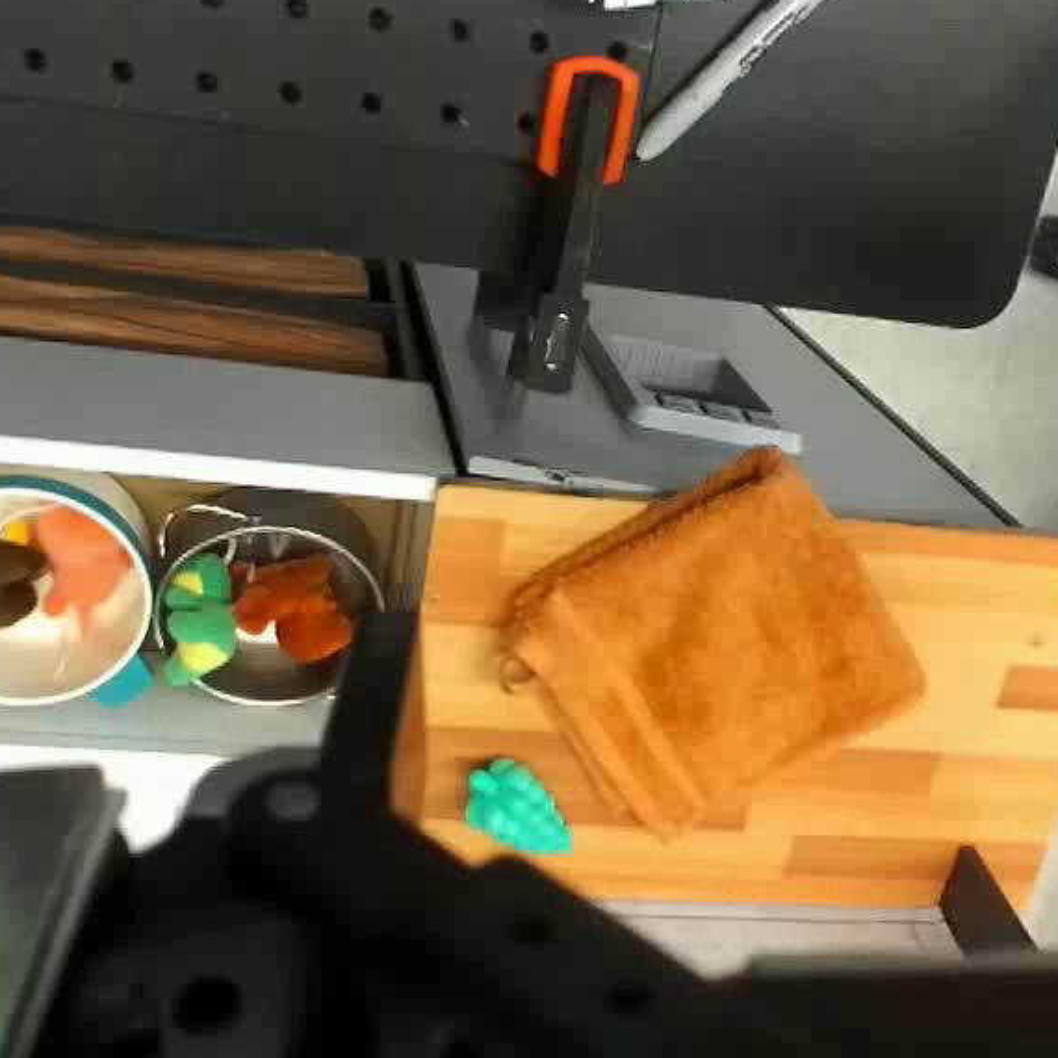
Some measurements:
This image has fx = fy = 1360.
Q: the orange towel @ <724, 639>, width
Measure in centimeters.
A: about 17.8cm
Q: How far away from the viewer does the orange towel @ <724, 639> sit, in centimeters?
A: about 69.1cm
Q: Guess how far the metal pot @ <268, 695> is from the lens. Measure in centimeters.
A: about 74.7cm
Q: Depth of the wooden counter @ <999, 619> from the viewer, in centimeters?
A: about 73.6cm
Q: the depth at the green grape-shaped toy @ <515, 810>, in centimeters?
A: about 70.1cm
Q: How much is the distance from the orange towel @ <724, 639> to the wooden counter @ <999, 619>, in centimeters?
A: about 16.0cm
